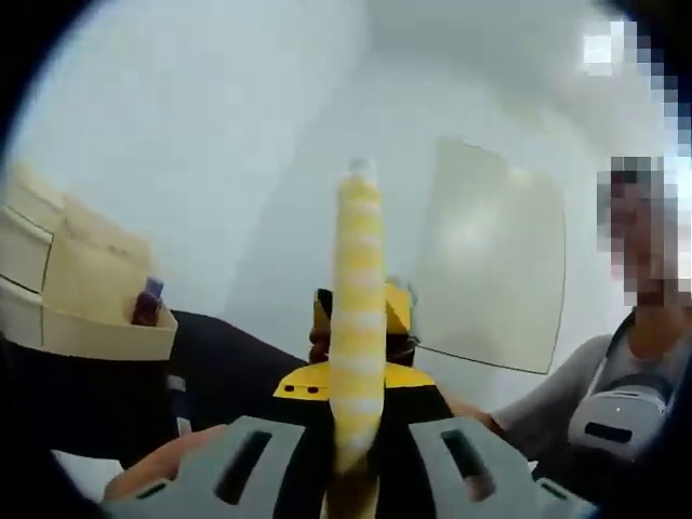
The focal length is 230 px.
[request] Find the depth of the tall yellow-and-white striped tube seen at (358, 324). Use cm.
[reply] 7.0 cm.
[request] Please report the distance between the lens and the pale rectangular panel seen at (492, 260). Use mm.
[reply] 605 mm.
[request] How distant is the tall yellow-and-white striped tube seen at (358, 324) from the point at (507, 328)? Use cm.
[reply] 69.1 cm.
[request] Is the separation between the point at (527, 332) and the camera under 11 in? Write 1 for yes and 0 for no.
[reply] 0
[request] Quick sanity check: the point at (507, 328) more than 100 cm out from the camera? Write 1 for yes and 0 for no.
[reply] 0
